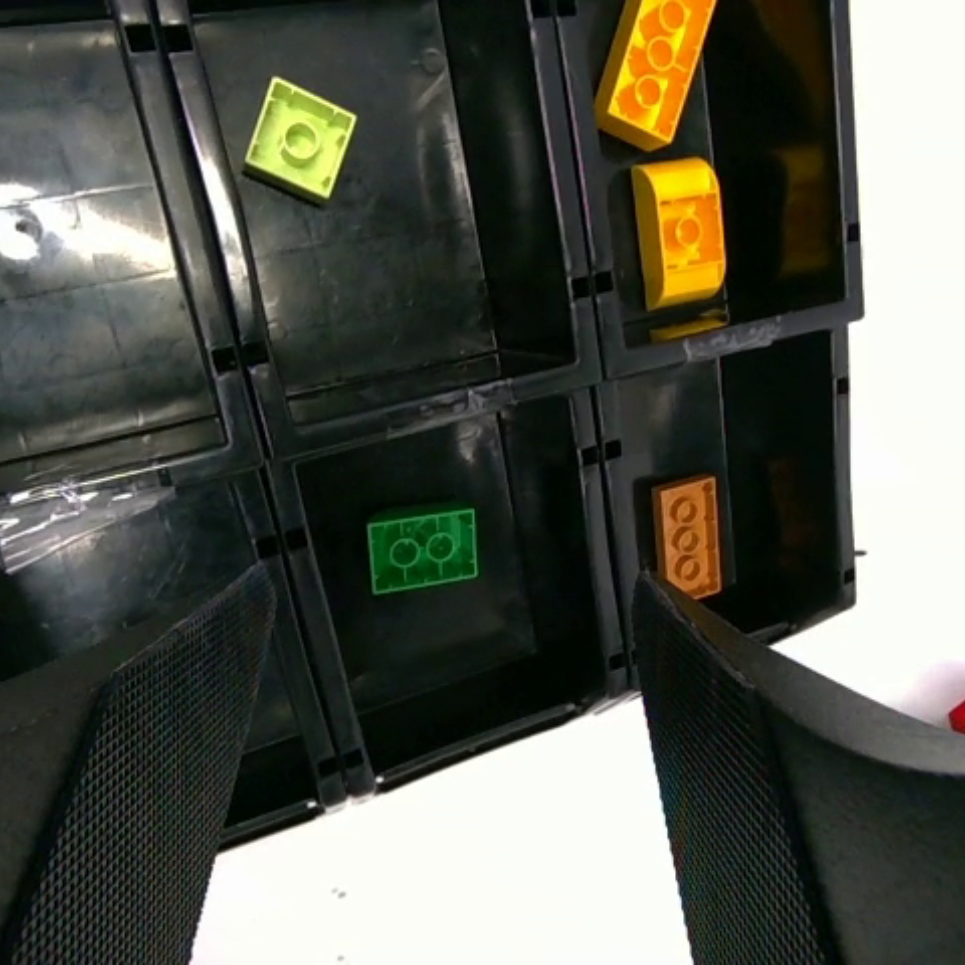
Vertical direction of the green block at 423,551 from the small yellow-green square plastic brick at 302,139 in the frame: down
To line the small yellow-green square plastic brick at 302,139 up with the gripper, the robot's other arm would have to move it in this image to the right.
